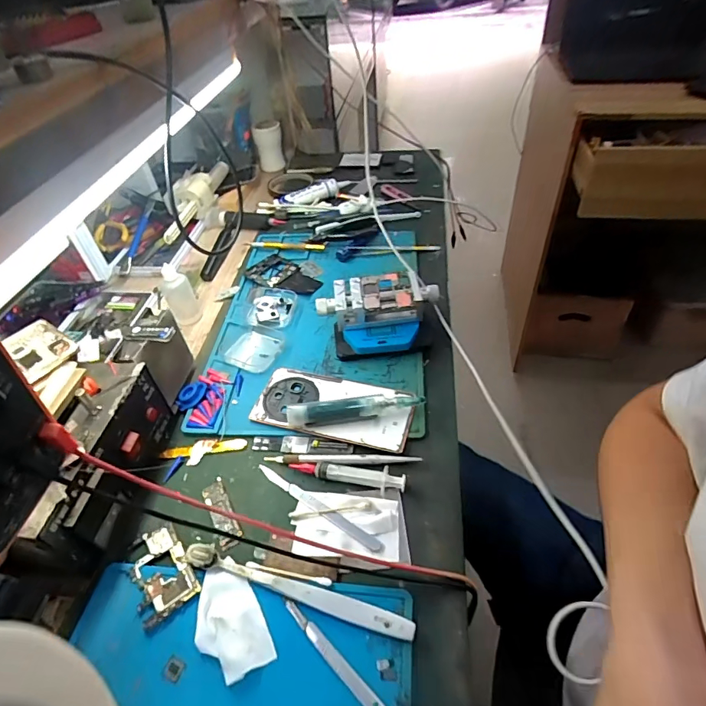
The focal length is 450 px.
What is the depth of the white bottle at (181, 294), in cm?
57.4
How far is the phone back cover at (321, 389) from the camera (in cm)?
46.6
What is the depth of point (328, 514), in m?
0.39
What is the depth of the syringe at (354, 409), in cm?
45.0
